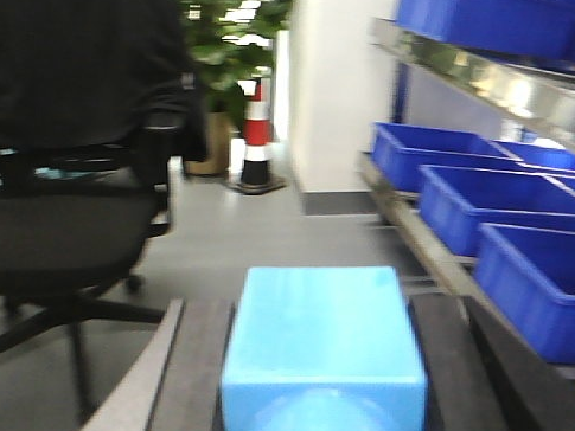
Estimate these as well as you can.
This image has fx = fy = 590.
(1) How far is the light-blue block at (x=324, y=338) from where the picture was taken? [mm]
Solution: 99mm
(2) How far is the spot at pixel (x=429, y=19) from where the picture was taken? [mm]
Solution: 1595mm
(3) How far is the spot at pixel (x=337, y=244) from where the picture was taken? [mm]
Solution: 2291mm
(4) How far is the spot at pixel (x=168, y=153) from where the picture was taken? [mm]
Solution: 1502mm
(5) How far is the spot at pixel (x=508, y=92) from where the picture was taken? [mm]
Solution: 1273mm
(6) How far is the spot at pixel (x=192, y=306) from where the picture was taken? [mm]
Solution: 111mm
